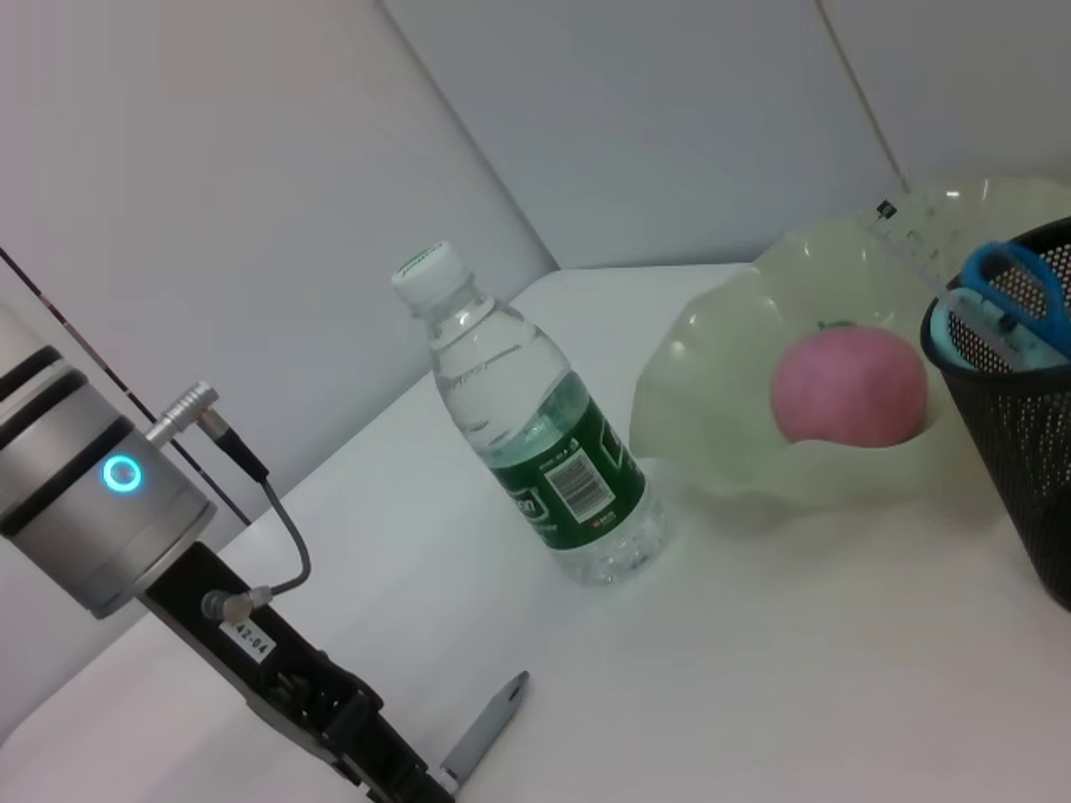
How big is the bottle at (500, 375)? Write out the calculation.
Real size ≈ 17.6 cm
Edge pixels: (420, 255), (630, 571)
Size in pixels = √((630 − 420)² + (571 − 255)²) = 379 px
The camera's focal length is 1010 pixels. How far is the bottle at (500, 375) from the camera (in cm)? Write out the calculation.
Depth = focal length × real size / size in pixels = 1010 × 17.6 / 379 = 46.9 cm
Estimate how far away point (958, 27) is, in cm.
48.2
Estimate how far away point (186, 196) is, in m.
0.80
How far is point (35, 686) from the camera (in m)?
0.78
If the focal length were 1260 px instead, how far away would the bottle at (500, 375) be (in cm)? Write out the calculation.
Depth = focal length × real size / size in pixels = 1260 × 17.6 / 379 = 58.5 cm
